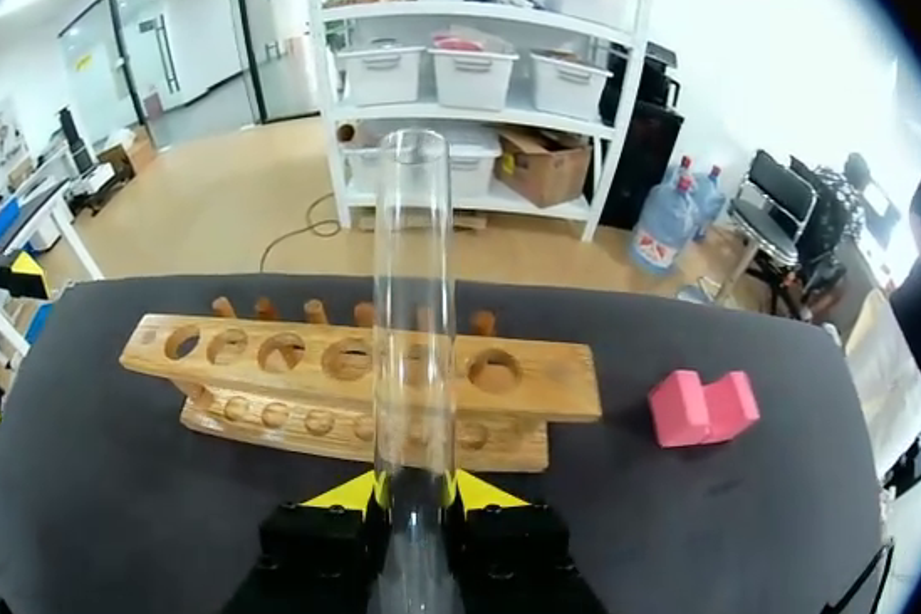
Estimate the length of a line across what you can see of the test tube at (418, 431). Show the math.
Actual size ≈ 2.2 cm
Opposite edges: (374, 431), (453, 431)
Size in the image = 453 − 374 = 79 px
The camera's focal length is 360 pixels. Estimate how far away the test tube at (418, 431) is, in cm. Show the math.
Distance from the camera = focal length × actual size ÷ size in the image = 360 × 2.2 ÷ 79 = 10.0 cm
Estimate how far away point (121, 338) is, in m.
0.251
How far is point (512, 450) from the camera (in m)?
0.192
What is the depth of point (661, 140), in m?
1.136
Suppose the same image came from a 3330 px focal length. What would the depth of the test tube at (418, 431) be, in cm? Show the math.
Distance from the camera = focal length × actual size ÷ size in the image = 3330 × 2.2 ÷ 79 = 92.7 cm
